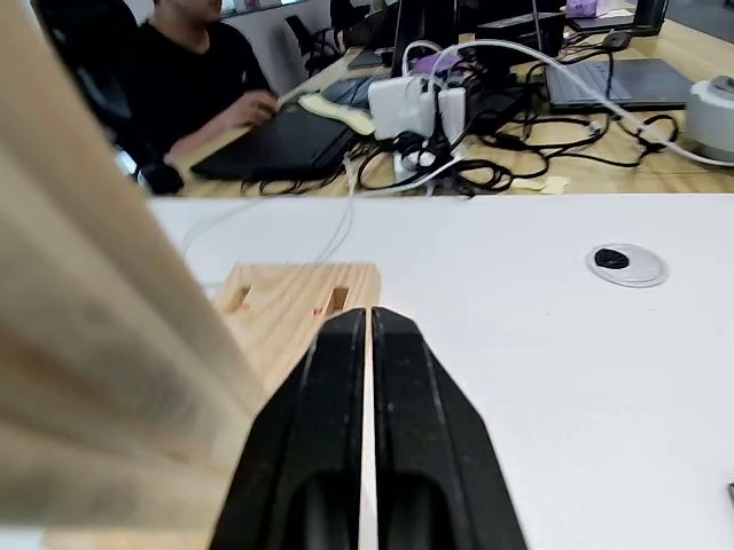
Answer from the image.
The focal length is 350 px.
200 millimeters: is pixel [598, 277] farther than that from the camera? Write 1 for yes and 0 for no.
1
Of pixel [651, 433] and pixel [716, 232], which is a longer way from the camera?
pixel [716, 232]
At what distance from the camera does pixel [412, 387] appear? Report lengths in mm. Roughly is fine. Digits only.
66
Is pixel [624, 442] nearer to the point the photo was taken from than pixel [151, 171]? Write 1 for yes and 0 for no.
1
